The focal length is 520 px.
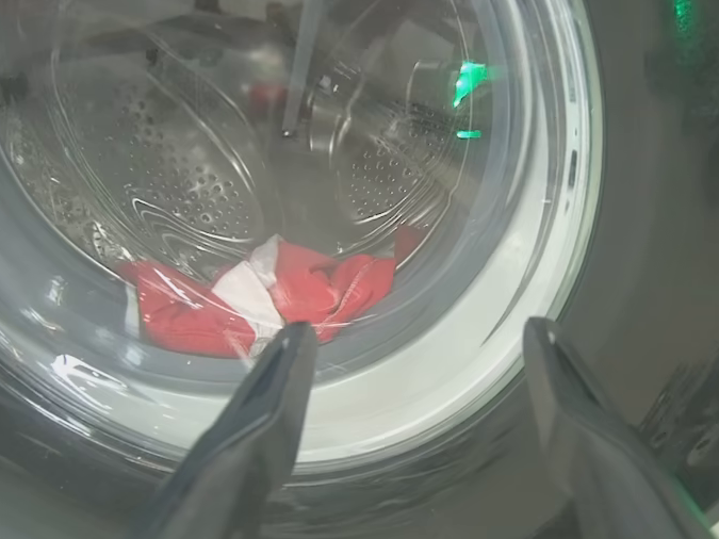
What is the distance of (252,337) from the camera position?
363 mm

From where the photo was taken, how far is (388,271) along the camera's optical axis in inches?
13.84

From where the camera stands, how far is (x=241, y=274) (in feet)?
1.24

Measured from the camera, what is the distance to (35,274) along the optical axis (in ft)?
1.07

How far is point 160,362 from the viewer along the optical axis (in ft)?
1.12

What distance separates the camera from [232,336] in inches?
14.23

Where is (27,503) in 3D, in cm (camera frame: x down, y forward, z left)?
(12.9, 29.7, 18.2)

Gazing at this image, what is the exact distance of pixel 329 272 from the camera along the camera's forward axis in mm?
366

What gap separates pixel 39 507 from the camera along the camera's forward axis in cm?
29.7

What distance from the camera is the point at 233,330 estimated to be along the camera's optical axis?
36.3 centimetres
